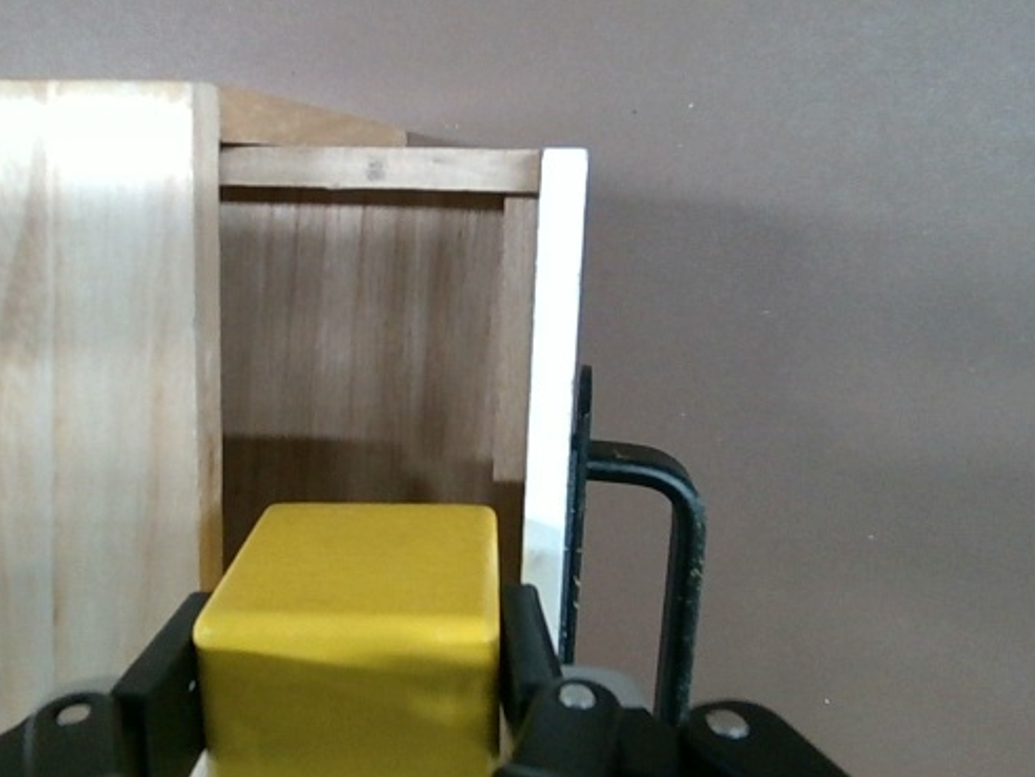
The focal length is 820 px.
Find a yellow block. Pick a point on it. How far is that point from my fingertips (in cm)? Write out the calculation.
Where the fingertips would meet: at (359, 622), depth ≈ 16.4 cm
Yellow block: at (349, 633), depth ≈ 12.9 cm
Ahead = object depth - fingertip depth = 12.9 - 16.4 = -3.5 cm
Right of the fingertips ≈ 0.1 cm
Down from the fingertips ≈ -1.1 cm
Distance = √(ahead² + right² + down²) = √((-3.5)² + 0.1² + (-1.1)²) = 3.7 cm
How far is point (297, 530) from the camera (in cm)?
16.0
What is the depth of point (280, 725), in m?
0.133
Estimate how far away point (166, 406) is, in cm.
17.7
